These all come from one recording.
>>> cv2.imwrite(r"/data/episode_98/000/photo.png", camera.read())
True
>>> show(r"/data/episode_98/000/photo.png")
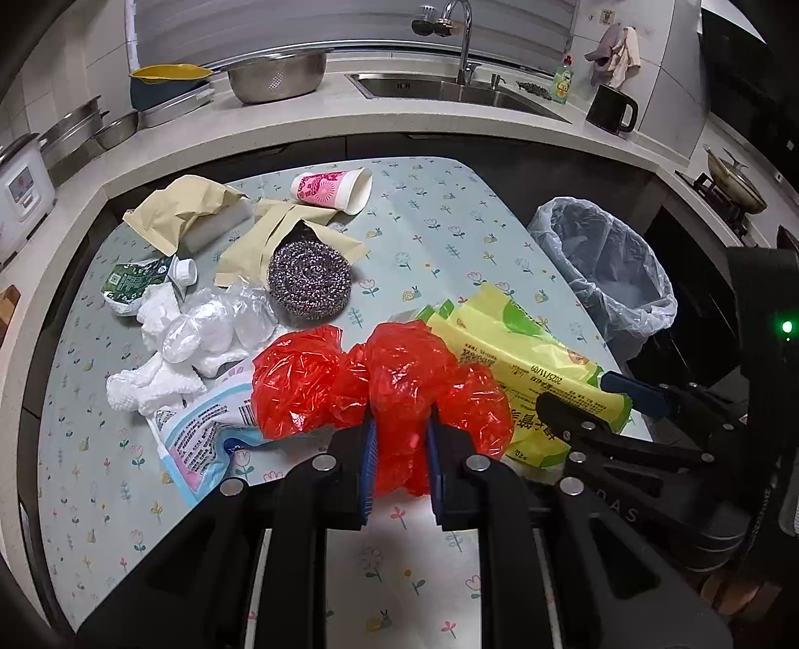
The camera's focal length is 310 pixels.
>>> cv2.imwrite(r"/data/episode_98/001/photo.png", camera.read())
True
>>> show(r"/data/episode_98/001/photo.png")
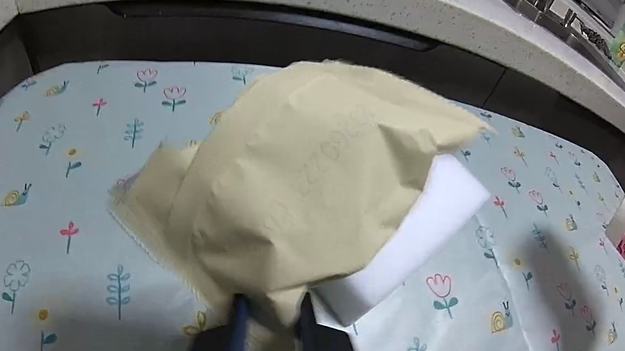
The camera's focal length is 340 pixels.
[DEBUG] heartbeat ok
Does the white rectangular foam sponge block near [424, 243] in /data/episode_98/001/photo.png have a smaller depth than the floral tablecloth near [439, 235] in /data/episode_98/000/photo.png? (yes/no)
yes

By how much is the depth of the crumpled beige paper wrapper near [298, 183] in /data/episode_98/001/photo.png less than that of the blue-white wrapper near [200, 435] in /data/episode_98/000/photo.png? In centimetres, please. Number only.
5.6

